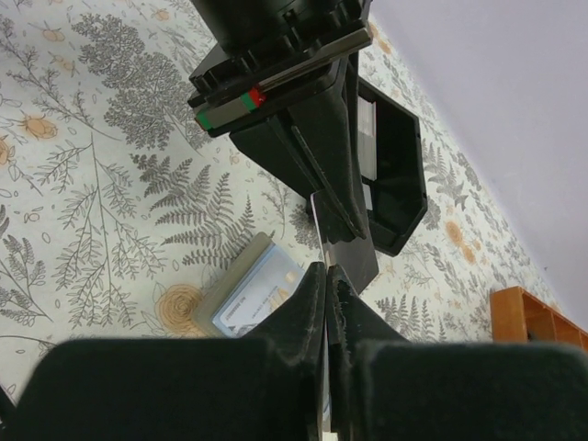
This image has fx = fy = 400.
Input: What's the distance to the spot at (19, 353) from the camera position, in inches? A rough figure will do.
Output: 10 inches
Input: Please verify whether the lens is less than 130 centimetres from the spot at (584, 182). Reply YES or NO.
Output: YES
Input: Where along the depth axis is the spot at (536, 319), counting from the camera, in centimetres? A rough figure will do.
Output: 57 centimetres
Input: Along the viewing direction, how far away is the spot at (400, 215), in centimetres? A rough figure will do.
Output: 45 centimetres
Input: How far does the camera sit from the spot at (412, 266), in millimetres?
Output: 496 millimetres
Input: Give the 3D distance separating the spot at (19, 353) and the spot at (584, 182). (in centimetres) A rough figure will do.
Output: 76 centimetres
